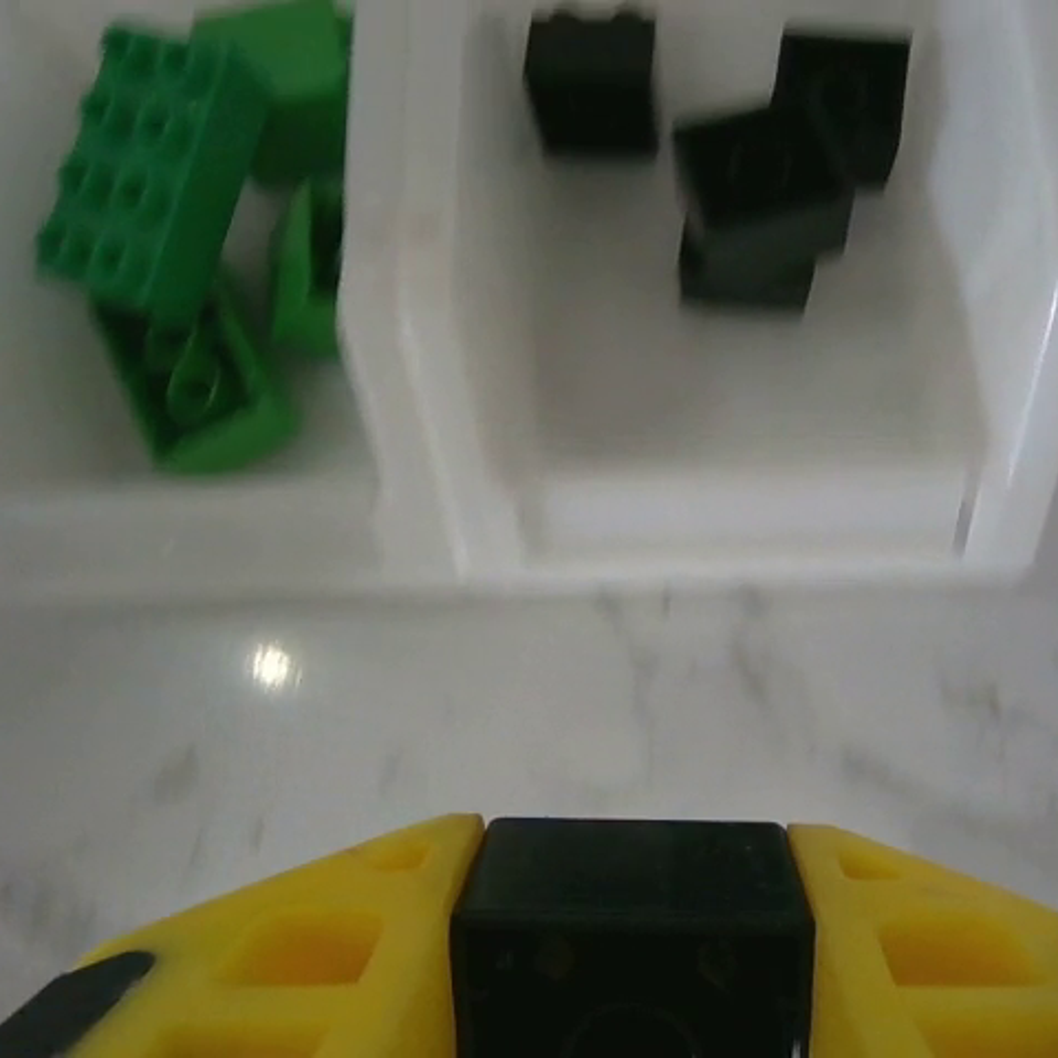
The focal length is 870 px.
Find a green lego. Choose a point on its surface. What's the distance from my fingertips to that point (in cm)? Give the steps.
Where the fingertips would meet: pixel (633, 871), depth ≈ 9.3 cm
Green lego: pixel (155, 170), depth ≈ 19.5 cm
Forward = object depth - fingertip depth = 19.5 - 9.3 = 10.2 cm
Right of the fingertips ≈ -10.8 cm
Down from the fingertips ≈ -11.9 cm
Distance = sqrt(forward^2 + right^2 + down^2) = sqrt(10.2^2 + (-10.8)^2 + (-11.9)^2) = 19.0 cm
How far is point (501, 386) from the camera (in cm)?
19.3
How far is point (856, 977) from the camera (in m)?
0.061
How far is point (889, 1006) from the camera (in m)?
0.058
